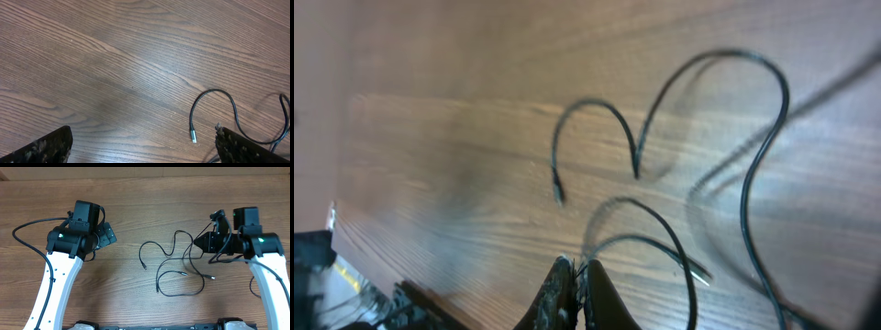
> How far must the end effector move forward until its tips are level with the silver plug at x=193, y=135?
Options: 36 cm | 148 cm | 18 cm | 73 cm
18 cm
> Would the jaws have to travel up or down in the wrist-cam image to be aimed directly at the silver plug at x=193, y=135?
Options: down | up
down
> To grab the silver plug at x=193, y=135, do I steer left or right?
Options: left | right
right
